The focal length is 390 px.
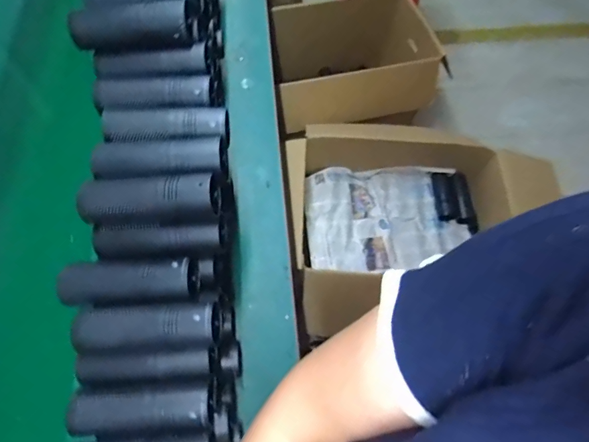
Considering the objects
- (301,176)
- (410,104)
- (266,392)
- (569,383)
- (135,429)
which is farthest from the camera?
(410,104)

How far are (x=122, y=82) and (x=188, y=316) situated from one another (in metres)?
0.339

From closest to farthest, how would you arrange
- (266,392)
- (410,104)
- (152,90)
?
1. (152,90)
2. (266,392)
3. (410,104)

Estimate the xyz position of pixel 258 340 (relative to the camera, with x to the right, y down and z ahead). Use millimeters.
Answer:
(-58, 192, 622)

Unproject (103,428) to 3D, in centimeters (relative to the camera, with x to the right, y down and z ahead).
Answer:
(-22.2, 24.0, 44.3)

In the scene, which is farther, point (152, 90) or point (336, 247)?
point (336, 247)

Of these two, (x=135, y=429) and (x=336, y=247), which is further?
(x=336, y=247)

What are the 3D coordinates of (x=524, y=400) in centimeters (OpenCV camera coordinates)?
(9.9, 7.7, 16.8)

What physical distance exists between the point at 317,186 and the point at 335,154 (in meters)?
0.120

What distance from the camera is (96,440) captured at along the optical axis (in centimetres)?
45.9

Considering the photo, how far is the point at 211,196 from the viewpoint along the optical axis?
457 millimetres

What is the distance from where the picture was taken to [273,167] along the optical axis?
770mm

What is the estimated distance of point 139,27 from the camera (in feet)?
1.762

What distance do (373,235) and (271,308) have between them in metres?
0.670

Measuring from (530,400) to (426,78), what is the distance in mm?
1359

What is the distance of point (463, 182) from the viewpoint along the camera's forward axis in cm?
131.8

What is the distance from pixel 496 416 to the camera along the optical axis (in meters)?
0.176

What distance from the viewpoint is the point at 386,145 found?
1226mm

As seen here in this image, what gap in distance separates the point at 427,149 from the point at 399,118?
1.243 ft

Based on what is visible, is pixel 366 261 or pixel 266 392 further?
pixel 366 261

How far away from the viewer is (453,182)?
1.316m

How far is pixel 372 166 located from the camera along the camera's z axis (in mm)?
1318

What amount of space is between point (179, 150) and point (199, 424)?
0.327m
